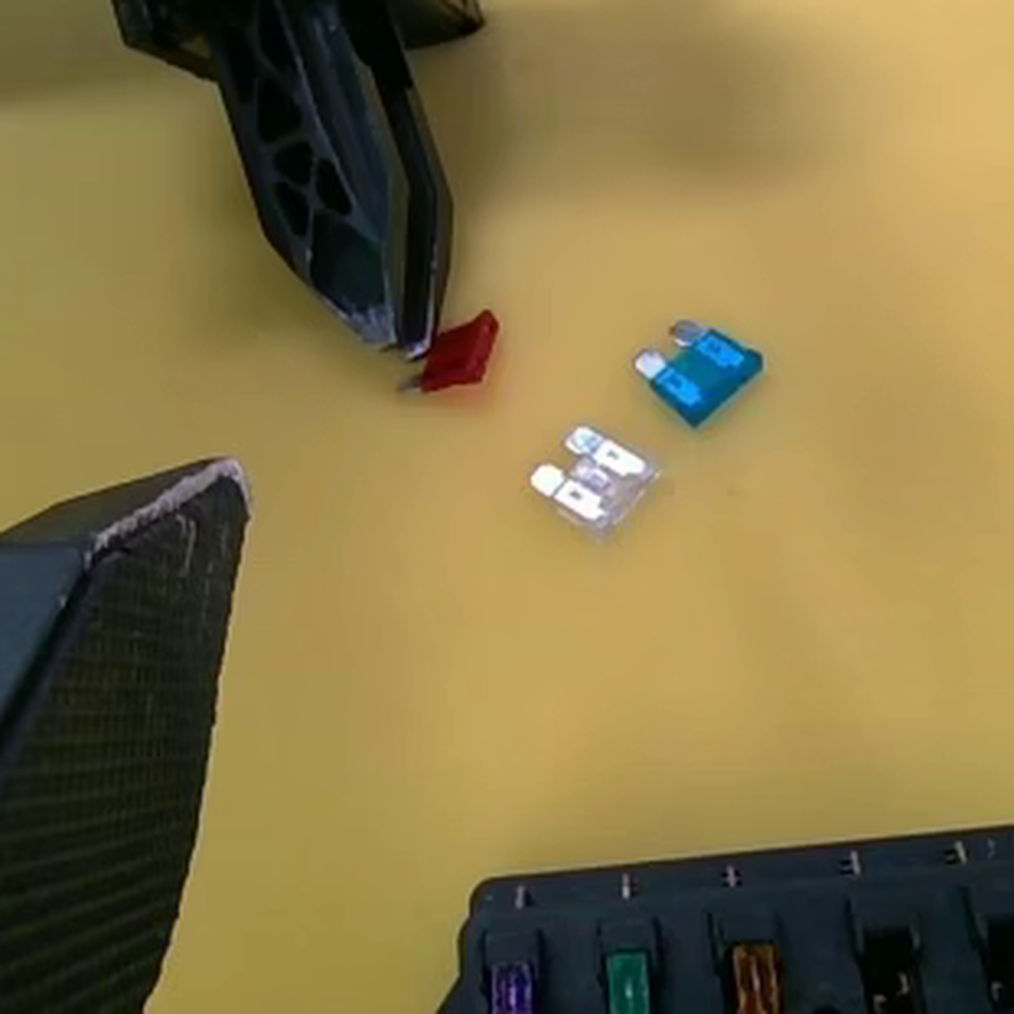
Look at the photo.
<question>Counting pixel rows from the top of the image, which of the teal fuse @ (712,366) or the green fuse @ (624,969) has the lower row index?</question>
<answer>the teal fuse</answer>
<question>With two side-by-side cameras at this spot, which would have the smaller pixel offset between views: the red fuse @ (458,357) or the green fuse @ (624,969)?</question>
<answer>the red fuse</answer>
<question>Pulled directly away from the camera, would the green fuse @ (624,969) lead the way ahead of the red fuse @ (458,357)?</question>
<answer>no</answer>
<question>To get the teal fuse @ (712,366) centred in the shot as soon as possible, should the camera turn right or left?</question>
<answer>right</answer>
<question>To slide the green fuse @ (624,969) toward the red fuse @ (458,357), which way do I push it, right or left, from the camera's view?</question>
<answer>left</answer>
